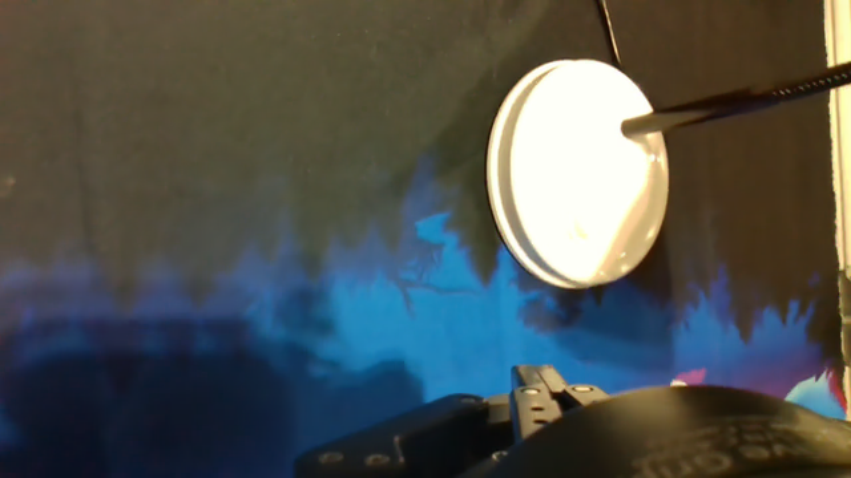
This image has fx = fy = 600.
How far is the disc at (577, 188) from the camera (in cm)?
37.3
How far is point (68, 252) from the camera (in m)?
0.240
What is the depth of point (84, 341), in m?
0.242
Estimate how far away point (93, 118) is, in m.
0.246
